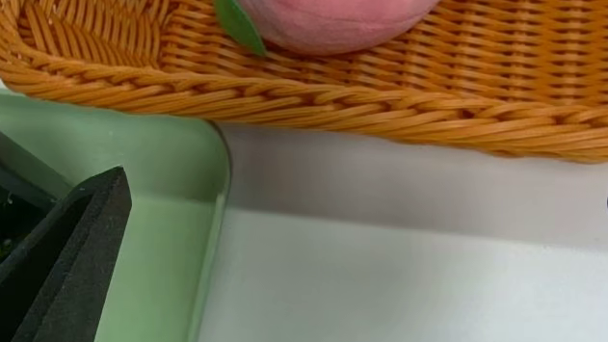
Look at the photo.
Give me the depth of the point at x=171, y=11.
32.3 cm.
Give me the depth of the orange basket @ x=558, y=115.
19.7 cm.
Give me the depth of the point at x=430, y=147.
29.4 cm.
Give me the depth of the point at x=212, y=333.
27.4 cm.
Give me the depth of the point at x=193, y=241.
28.8 cm.
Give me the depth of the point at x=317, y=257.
28.1 cm.
